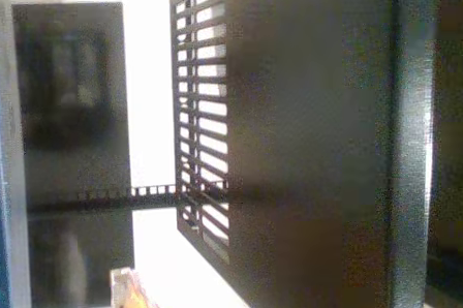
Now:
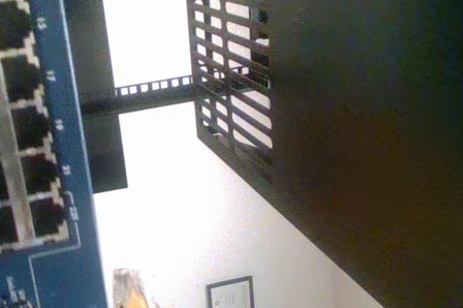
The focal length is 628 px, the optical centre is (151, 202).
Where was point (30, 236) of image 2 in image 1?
out of view
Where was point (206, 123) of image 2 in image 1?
[186, 216]
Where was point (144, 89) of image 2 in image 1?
[142, 192]
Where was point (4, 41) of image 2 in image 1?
out of view
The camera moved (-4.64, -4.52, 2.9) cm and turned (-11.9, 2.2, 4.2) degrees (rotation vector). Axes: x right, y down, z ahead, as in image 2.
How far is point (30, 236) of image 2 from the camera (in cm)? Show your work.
Same point in image 1: out of view, so can't triangulate
Depth ≈ 18.9 cm
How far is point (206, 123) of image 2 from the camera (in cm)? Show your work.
Same point in image 1: (186, 216)
Lens distortion: small
Corrected for the turn = (186, 216) rotated by (11.9, -2.2, -4.2) degrees = (158, 83)
Disparity in x = 158 − 206 = -48 px
Pixels from centre = 158 − 151 = 7 px
Depth = (focal length × move right − pixels from centre × move ahead) ÷ disparity = (628 × (-4.64) − 7 × 2.9) ÷ (-48) = (-2913.92 − 20.3) ÷ (-48) = -2934.22 ÷ (-48) = 61.1 cm
